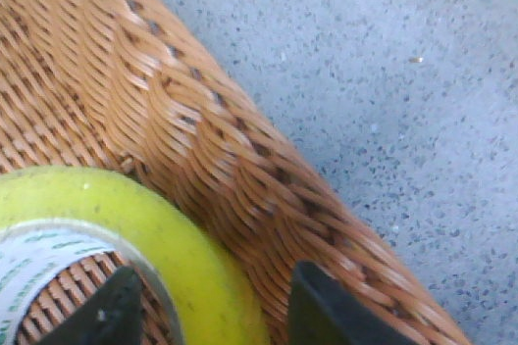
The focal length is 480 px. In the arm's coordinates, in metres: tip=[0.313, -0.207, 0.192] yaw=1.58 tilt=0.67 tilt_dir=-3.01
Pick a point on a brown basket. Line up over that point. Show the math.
Brown basket: pixel (27, 66)
Where the gripper would land: (209, 321)
Error right in the picture ≈ -0.088 m
Error up in the picture ≈ 0.111 m
Picture right, in the arm's axes = (cos(yaw), sin(yaw)) = (cos(1.58), sin(1.58)) = (-0.009, 1.000)
Picture up, in the arm's axes = (-sin(yaw), cos(yaw)) = (-1.000, -0.009)
Move = error right × picture right + error up × picture up = -0.088 × (-0.009, 1.000) + 0.111 × (-1.000, -0.009) = (-0.110, -0.089) m
Goal = tip + move = (0.313, -0.207) + (-0.110, -0.089) = (0.203, -0.296) m
Distance to move = √((-0.110)² + (-0.089)²) = 0.141 m
Already lined up (within 0.02 m)? 0.141 ≥ 0.02, so no
